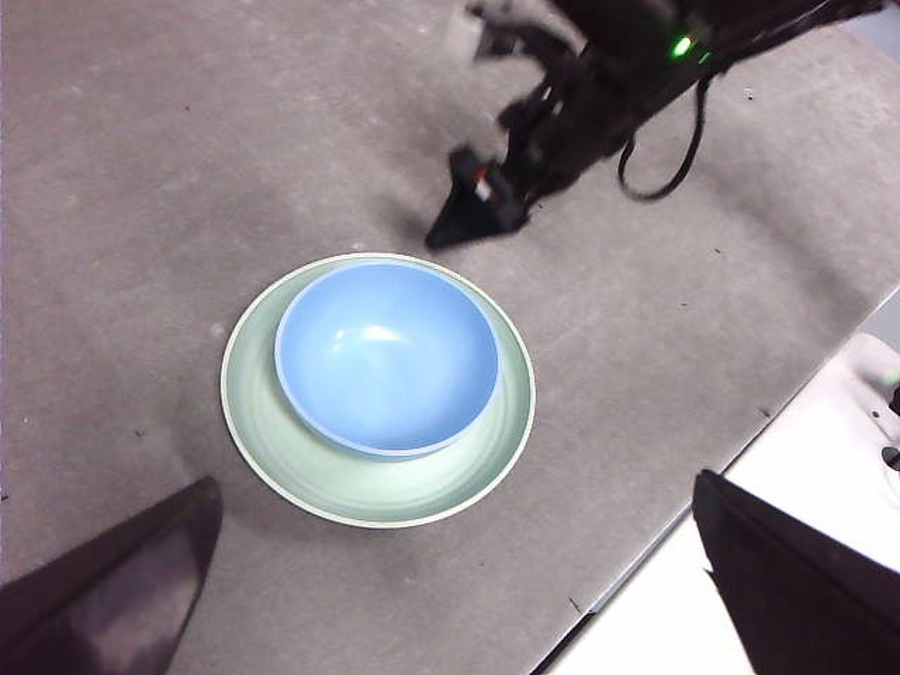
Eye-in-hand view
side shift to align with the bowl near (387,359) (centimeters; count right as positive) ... -5.1
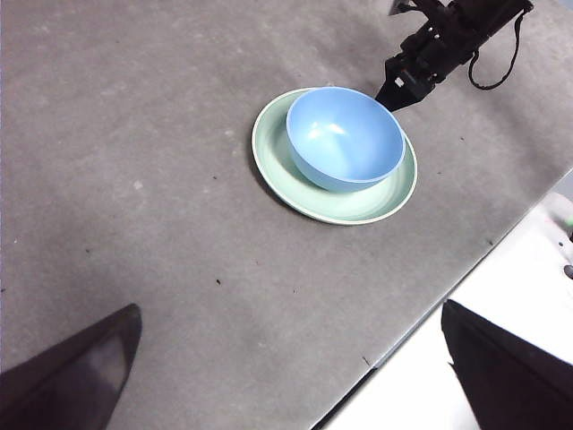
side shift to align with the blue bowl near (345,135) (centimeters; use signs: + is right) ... +6.5
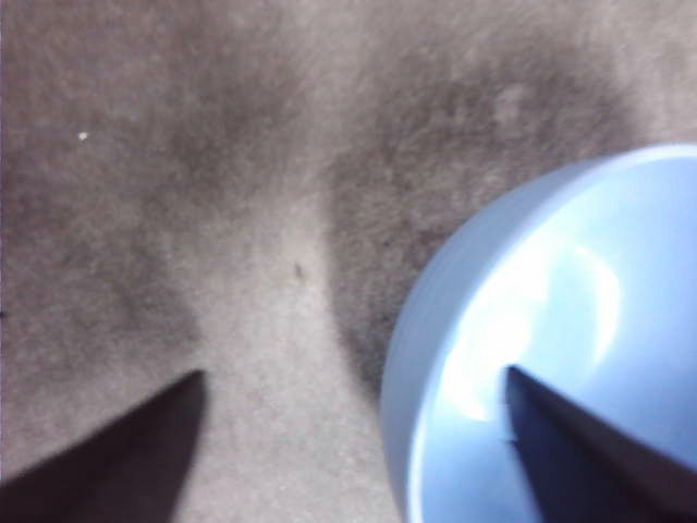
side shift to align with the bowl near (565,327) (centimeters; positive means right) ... +6.9
